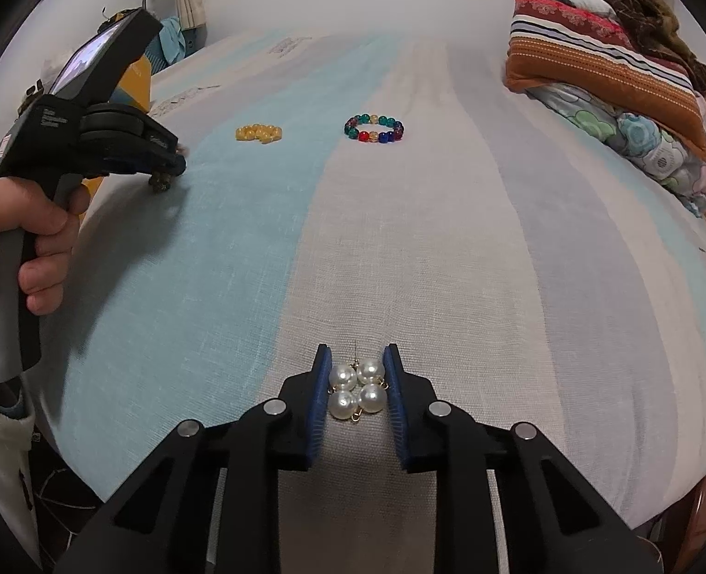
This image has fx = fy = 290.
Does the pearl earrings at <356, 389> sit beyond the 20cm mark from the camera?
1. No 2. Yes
1
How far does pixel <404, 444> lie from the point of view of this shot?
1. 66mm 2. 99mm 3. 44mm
1
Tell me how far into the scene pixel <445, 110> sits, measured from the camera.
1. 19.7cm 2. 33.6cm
2
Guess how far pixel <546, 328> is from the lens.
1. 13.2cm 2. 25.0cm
1
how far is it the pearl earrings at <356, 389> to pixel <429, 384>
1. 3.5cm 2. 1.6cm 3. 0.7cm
1
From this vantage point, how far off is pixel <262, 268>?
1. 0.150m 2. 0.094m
1
